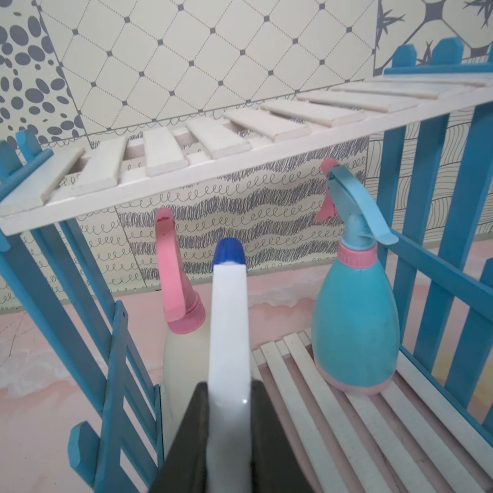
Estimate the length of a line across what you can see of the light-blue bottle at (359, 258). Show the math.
True size ≈ 18.9 cm
Edge pixels: (352, 392), (363, 186)
Size in the image = √((363 − 352)² + (392 − 186)²) = 206 px
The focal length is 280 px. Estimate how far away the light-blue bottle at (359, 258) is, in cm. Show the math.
Distance = focal length × true size ÷ size in the image = 280 × 18.9 ÷ 206 = 25.7 cm
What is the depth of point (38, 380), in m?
0.39
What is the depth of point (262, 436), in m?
0.07
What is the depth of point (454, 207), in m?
0.21
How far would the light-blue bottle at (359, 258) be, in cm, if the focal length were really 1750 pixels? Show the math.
Distance = focal length × true size ÷ size in the image = 1750 × 18.9 ÷ 206 = 160.6 cm
